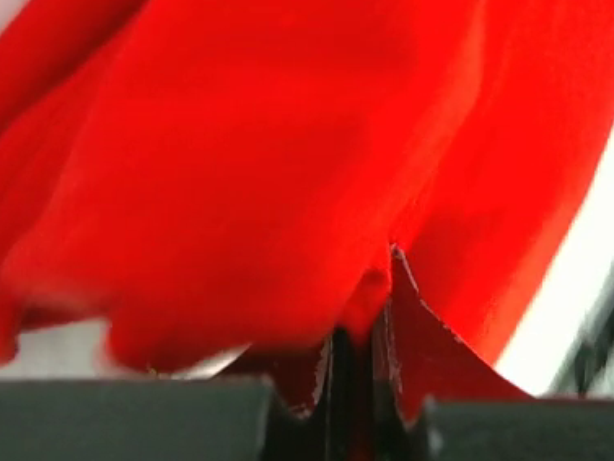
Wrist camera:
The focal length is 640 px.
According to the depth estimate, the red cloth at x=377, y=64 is 0.118 m from the camera.
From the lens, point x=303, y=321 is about 0.097 m away.
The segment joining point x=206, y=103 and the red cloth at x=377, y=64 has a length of 0.033 m.
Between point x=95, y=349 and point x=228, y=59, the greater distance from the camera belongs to point x=95, y=349.
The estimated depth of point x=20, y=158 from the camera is 0.104 m.
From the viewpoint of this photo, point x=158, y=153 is 0.108 m away.
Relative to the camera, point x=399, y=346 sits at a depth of 0.089 m.
